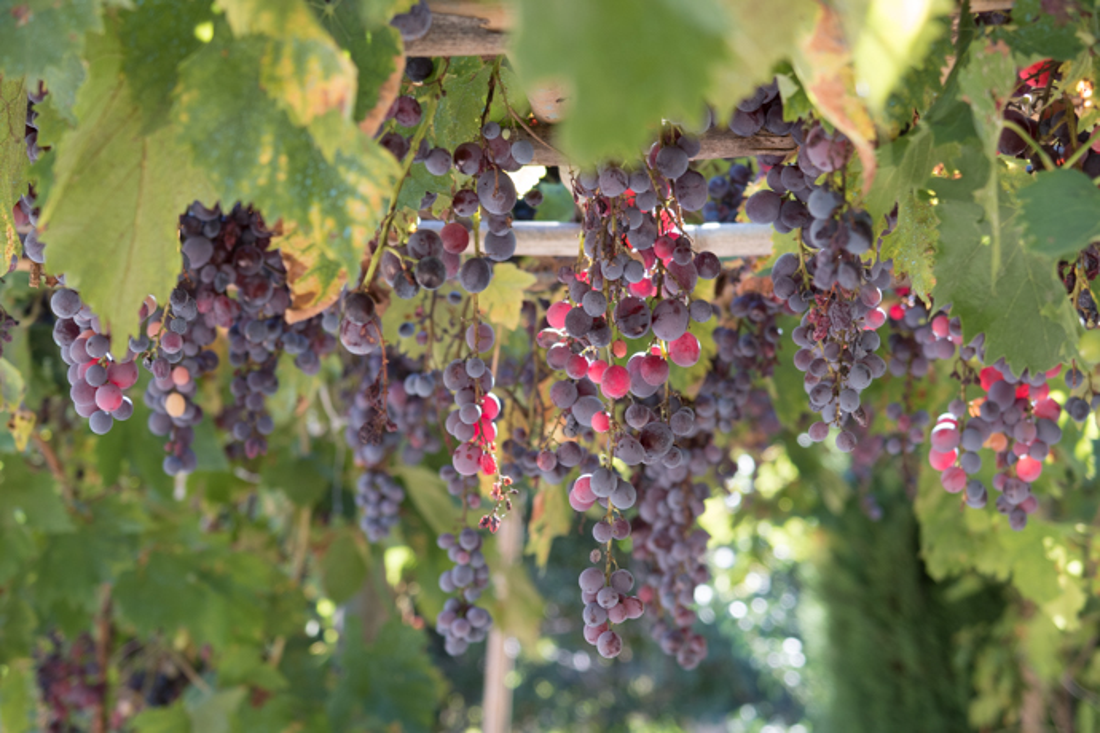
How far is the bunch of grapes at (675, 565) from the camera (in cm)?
128.4
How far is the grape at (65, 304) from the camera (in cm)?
81.0
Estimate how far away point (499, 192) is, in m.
0.710
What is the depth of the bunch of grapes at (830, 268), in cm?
74.7
